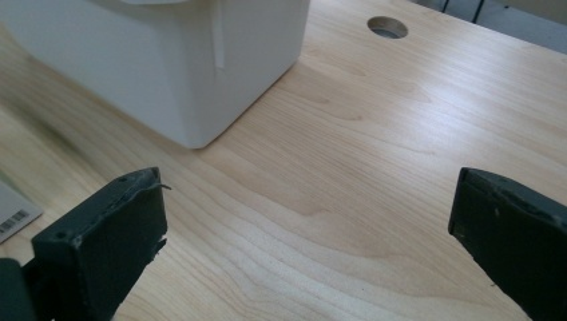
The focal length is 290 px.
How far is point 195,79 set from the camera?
17.2 centimetres

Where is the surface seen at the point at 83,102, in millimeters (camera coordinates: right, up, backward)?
(-166, 48, -241)

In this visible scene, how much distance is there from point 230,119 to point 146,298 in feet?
0.433

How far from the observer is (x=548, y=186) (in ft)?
0.730

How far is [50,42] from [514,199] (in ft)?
0.952

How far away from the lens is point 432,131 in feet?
0.817

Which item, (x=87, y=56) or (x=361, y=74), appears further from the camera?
(x=361, y=74)

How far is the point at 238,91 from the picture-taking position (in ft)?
0.706

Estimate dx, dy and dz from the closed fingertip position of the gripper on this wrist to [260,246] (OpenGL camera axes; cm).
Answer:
(-2.3, -4.7, -6.7)

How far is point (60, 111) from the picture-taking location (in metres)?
0.233

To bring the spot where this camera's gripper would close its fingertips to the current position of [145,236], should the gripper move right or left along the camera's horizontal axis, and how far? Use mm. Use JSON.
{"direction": "left", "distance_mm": 45}

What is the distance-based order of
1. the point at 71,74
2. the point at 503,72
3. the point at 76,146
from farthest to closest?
the point at 503,72 → the point at 71,74 → the point at 76,146

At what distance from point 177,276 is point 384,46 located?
11.94 inches

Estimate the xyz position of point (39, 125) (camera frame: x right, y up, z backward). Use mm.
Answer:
(-188, 27, -223)

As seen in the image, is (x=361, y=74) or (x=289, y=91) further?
(x=361, y=74)

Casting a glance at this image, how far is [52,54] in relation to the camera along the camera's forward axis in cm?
22.9

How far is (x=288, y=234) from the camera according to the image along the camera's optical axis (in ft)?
0.607

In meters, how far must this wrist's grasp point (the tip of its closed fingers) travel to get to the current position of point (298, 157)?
0.110

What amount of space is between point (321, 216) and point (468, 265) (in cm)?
9.6

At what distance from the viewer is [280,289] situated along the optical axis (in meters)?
0.165

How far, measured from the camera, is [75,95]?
0.803 feet

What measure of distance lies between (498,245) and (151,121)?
20.9 centimetres

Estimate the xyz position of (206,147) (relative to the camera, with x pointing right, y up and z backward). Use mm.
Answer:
(-58, 9, -222)

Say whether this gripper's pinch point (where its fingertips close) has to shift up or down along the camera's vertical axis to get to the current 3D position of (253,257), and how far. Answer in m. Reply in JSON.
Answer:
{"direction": "down", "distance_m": 0.052}

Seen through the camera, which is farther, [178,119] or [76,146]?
[76,146]

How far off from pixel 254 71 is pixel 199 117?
59 mm

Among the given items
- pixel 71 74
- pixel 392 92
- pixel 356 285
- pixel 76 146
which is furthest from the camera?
pixel 392 92
